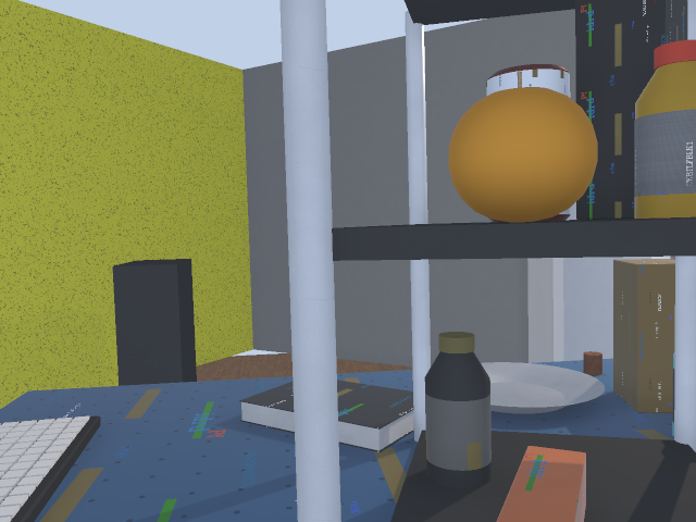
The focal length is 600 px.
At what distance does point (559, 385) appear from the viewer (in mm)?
800

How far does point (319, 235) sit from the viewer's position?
246mm

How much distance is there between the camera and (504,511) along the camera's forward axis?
0.36 meters

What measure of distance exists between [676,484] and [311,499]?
0.37 metres

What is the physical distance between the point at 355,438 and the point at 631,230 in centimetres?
45.4

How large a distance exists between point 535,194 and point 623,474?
1.043 ft

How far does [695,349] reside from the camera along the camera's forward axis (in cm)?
56.1

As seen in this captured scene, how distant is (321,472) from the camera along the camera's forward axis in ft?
0.82

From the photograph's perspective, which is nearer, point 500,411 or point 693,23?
point 693,23

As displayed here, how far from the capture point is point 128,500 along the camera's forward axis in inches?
20.14

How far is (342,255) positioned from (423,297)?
37.7cm

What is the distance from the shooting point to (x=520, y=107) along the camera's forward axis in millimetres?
311

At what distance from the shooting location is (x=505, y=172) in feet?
1.02

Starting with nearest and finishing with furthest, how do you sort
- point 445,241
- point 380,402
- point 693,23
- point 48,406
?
1. point 445,241
2. point 693,23
3. point 380,402
4. point 48,406

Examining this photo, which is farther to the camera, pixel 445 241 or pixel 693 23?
pixel 693 23

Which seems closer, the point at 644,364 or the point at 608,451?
the point at 608,451

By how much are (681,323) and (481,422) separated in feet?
0.76

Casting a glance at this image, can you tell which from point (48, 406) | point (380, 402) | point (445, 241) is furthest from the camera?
point (48, 406)

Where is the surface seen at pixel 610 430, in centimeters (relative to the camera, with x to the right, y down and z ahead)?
(28.6, 18.4, 64.9)

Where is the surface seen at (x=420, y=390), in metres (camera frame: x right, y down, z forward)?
(0.076, 0.136, 0.624)

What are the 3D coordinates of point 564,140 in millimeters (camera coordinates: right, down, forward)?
(111, -62, 306)

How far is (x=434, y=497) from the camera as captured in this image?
18.57 inches

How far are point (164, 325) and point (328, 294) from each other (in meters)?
2.37
